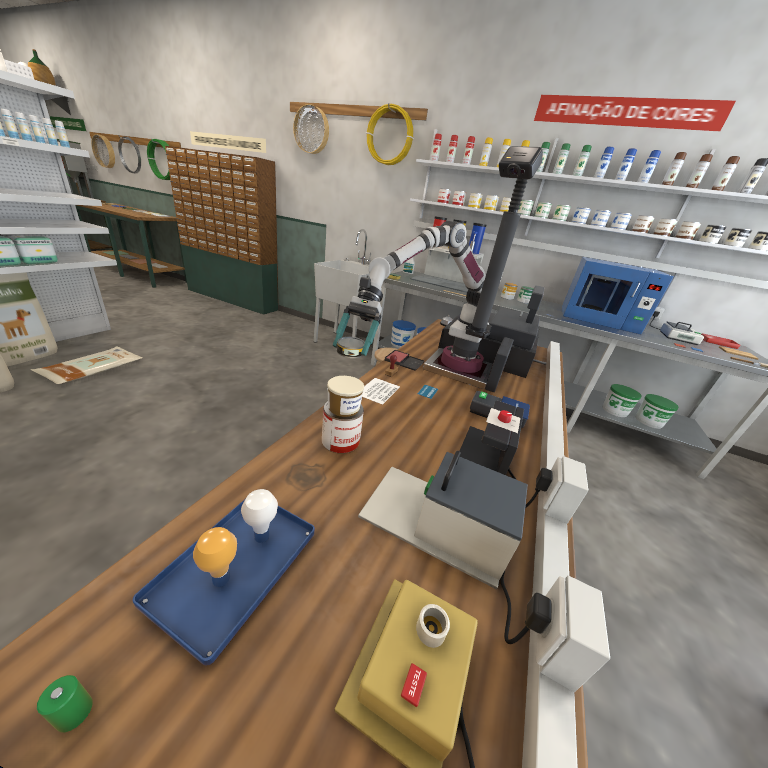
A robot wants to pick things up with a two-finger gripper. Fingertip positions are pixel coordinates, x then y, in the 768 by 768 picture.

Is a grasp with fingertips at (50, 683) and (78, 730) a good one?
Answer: Yes

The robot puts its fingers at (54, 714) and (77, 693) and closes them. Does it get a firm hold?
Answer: No

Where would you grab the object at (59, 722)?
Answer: [[34, 734], [94, 676]]

